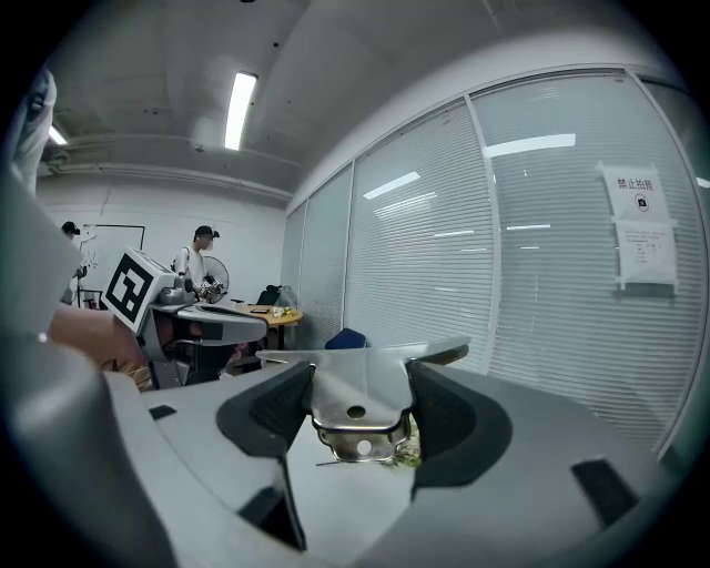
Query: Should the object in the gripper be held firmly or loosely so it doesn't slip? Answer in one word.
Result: Firmly
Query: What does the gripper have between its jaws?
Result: It is holding a shiny metal piece with a round hole in it.
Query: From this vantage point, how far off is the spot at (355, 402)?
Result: 7.5 cm
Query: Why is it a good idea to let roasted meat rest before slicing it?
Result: Resting helps the meat keep more of its juices when it is cut.
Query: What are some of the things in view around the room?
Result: Glass panels with blinds, paper notices, people in caps, a fan, a table, ceiling lights
